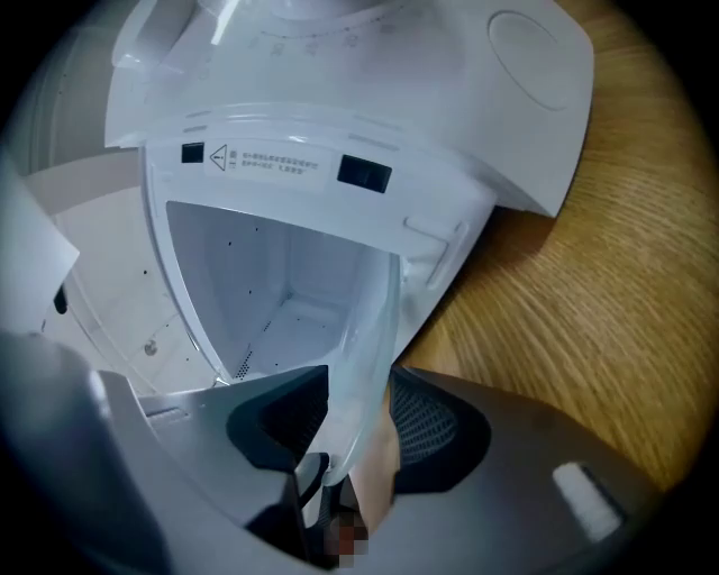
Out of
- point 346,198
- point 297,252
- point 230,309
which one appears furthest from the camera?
point 297,252

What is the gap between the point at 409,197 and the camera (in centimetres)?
7.0

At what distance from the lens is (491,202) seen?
0.212ft

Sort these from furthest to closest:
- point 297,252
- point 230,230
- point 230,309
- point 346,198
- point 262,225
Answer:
point 297,252 > point 262,225 > point 230,309 > point 230,230 > point 346,198

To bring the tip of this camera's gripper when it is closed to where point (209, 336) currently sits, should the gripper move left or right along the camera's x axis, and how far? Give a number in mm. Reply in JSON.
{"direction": "left", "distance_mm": 179}

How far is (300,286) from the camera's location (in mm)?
417

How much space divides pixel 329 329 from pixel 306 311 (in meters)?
0.08

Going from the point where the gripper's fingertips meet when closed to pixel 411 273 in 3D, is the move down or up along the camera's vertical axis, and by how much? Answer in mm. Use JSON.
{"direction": "up", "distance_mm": 59}

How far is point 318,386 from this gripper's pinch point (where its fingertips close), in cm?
2.7

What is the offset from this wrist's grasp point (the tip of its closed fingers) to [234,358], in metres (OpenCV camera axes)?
(-0.200, 0.069, 0.122)

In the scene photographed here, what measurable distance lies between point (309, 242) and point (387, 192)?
30.7 centimetres

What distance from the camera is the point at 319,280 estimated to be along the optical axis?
40.2 cm

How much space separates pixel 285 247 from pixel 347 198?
0.32 metres

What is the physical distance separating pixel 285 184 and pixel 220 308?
0.20 metres

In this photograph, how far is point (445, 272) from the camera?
0.09 metres

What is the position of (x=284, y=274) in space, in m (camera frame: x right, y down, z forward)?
(-0.181, -0.024, 0.388)

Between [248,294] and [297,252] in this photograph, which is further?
[297,252]

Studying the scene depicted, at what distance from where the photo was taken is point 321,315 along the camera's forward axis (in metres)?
0.42

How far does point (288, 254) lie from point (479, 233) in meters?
0.37

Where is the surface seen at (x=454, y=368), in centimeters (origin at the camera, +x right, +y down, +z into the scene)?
(5.6, 5.0, 8.7)

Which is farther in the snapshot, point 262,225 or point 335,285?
point 335,285

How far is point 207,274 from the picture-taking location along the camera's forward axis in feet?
0.49

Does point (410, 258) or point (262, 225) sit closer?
point (410, 258)

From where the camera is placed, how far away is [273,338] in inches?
12.50

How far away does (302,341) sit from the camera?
343 millimetres

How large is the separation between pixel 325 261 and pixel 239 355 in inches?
9.94

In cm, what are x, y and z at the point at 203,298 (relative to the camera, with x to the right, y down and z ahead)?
(-17.3, 1.5, 14.8)
